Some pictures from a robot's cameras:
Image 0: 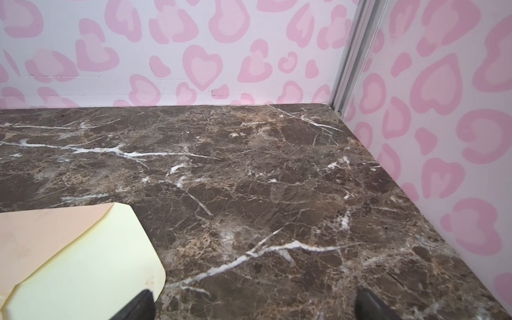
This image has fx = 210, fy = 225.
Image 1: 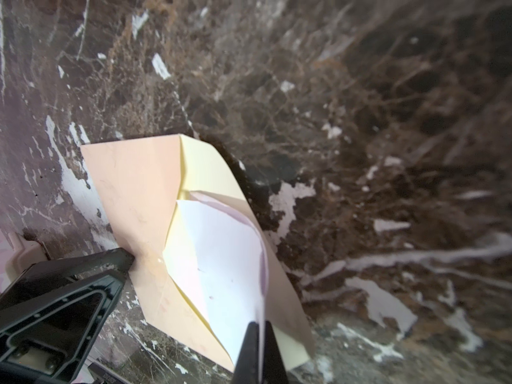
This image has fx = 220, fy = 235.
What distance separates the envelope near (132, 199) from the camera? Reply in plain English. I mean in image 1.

The scene depth at the envelope near (132, 199) is 147 mm.

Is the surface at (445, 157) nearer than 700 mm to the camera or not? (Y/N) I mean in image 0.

Y

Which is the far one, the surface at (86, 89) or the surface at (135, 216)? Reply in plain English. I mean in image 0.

Comparing the surface at (86, 89) with the surface at (135, 216), the object at greater depth is the surface at (86, 89).

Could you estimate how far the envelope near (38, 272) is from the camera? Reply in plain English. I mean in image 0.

The envelope near (38, 272) sits 170 mm from the camera.

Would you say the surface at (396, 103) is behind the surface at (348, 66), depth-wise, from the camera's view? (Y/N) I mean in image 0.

N

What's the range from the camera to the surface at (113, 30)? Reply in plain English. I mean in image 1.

The distance from the camera to the surface at (113, 30) is 105 mm.

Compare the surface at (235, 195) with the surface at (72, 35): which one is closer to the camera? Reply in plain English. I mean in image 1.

Checking the surface at (235, 195) against the surface at (72, 35), the one with less depth is the surface at (235, 195).

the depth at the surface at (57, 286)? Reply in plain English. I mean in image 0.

The surface at (57, 286) lies at roughly 164 mm from the camera.

